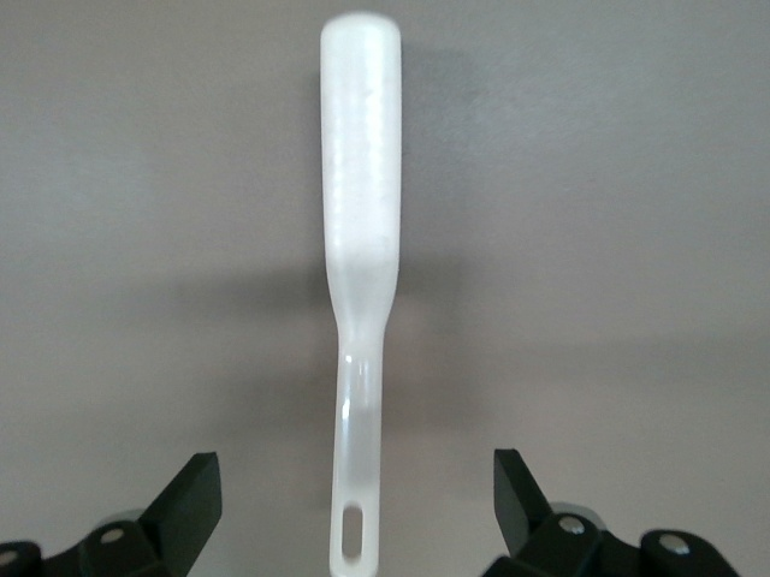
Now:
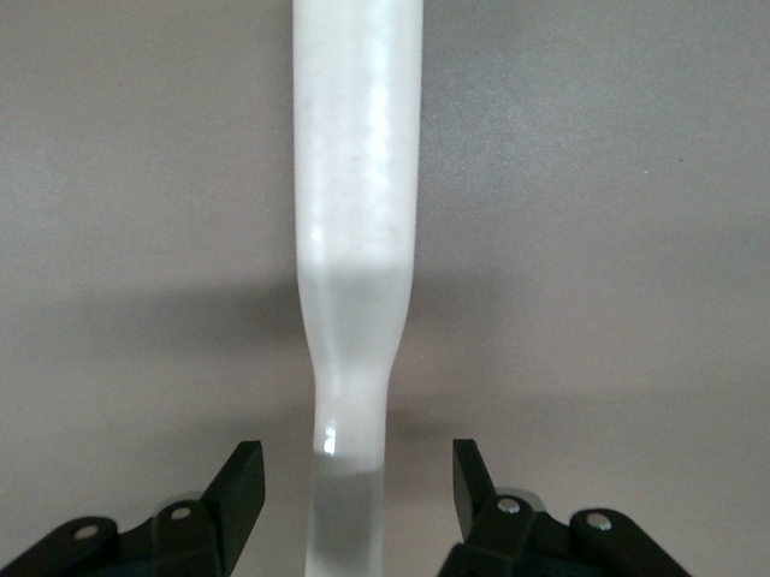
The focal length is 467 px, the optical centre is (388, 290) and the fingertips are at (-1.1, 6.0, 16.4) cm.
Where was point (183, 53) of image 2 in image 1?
[242, 112]
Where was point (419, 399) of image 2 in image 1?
[412, 351]
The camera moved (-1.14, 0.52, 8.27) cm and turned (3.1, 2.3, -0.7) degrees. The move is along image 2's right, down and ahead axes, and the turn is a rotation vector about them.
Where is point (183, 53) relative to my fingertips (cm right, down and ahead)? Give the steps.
Match in image 1: (242, 112)
Lens distortion: small
Corrected for the turn = (242, 112) rotated by (-3.1, -2.3, 0.7) degrees = (226, 136)
Shift in y = 136 - 53 = 83 px
Pixels from centre = 136 - 290 = -154 px
Depth = (focal length * move down - pixels from centre * move ahead) / shift = (467 * 0.52 - (-154) * 8.27) / 83 = (242.84 - (-1273.58)) / 83 = 1516.42 / 83 = 18.3 cm
Right of the camera ~ -8.1 cm
Down from the camera ~ -9.5 cm
From the fingertips = (right, down, depth) - fingertips = (-8.1, -9.5, 18.3) - (-1.1, 6.0, 16.4) = (-7.0, -15.5, 1.9) cm
Between the fingers? no
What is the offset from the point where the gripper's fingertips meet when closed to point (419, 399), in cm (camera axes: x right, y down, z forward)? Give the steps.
Match in image 1: (412, 351)
Lens distortion: small
Corrected for the turn = (412, 351) rotated by (-3.1, -2.3, 0.7) degrees = (392, 377)
Shift in x = 392 - 419 = -27 px
Pixels from centre = 392 - 388 = 4 px
Depth = (focal length * move right - pixels from centre * move ahead) / shift = (467 * (-1.14) - 4 * 8.27) / (-27) = (-532.38 - 33.08) / (-27) = -565.46 / (-27) = 20.9 cm
Right of the camera = (x - centre x) * depth / focal length = (419 - 388) * 20.9 / 467 = 1.4 cm
Down from the camera = (y - centre y) * depth / focal length = (399 - 290) * 20.9 / 467 = 4.9 cm
From the fingertips = (right, down, depth) - fingertips = (1.4, 4.9, 20.9) - (-1.1, 6.0, 16.4) = (2.5, -1.1, 4.5) cm
Between the fingers? no
